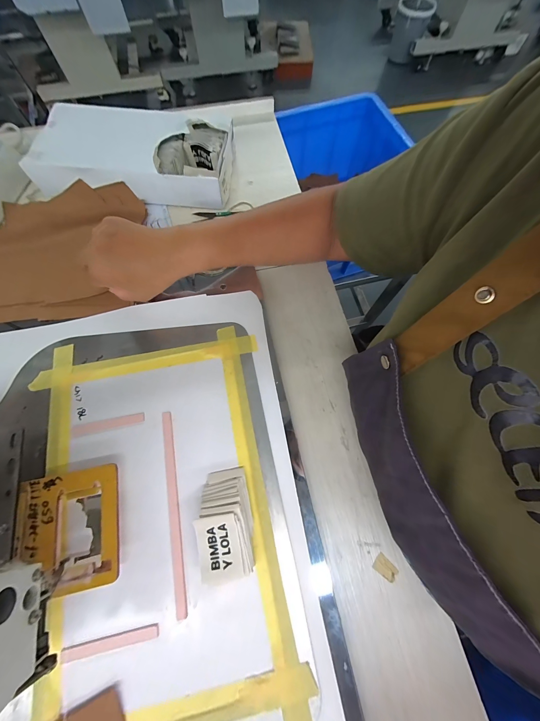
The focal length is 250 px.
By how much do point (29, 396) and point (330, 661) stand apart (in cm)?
42.7

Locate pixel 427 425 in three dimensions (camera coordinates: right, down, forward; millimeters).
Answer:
(126, 52, 201)

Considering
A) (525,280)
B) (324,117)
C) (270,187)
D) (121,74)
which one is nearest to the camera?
(525,280)

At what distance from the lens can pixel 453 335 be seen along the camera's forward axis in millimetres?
178

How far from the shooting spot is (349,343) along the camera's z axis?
355mm

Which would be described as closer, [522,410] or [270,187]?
[522,410]

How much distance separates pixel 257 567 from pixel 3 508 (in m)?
0.256

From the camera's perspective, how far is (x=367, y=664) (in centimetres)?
25.1

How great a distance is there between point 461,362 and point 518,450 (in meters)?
0.063

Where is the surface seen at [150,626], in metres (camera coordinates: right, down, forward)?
(-0.113, 0.252, 0.239)

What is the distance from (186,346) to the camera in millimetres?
331

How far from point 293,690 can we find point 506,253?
0.385m

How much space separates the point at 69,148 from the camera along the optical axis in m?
0.391

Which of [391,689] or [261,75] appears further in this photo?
[261,75]

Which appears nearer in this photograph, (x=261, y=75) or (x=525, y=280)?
(x=525, y=280)

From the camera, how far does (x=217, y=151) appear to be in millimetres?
424

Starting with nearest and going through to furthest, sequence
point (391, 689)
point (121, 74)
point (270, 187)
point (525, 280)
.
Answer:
point (525, 280), point (391, 689), point (270, 187), point (121, 74)

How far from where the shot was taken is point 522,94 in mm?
149

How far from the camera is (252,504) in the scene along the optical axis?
0.274 m

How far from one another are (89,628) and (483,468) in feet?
1.222

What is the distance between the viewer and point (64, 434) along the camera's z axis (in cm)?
29.8

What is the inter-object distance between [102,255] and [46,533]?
0.288 m

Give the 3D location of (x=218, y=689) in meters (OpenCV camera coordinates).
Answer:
(-0.047, 0.296, 0.227)
